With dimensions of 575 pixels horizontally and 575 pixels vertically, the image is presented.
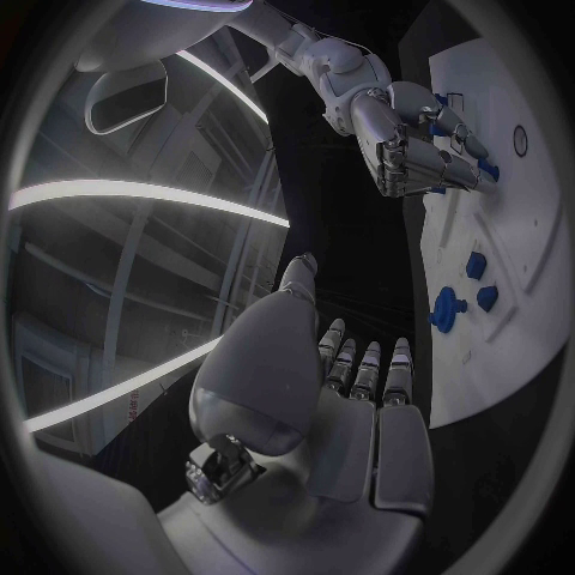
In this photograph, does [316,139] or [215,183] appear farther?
[215,183]

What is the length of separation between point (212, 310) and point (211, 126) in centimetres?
261.2

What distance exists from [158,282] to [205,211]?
109.6cm

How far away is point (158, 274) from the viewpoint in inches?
72.55

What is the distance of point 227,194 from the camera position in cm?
253.2

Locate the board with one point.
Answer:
(527, 279)

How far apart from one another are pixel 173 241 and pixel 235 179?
56.44 inches

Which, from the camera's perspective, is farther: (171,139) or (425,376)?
(171,139)

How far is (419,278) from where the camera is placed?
0.363 meters

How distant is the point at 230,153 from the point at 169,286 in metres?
2.108

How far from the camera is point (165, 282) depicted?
1.938m

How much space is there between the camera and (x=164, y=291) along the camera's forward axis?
76.55 inches

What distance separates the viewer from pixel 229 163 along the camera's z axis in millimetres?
2465

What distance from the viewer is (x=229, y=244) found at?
2563 millimetres

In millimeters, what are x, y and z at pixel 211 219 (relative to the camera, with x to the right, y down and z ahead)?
(-1226, -869, 2283)

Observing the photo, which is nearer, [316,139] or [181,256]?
[316,139]

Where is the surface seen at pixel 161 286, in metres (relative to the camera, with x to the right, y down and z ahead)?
(-1.845, -0.021, 1.895)

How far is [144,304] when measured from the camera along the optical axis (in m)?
1.763
